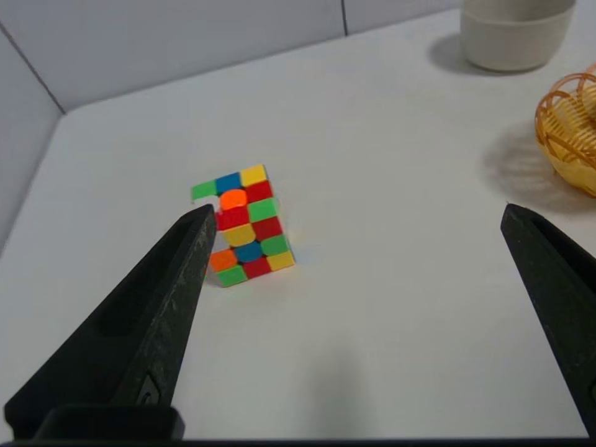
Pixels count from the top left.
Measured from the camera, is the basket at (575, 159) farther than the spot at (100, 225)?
Nope.
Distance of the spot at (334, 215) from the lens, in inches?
Approximately 12.8in.
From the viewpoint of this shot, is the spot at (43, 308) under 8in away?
Nope.
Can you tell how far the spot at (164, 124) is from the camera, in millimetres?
Approximately 484mm.
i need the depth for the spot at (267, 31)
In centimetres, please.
Approximately 53.8cm.
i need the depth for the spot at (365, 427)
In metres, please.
Approximately 0.211m.
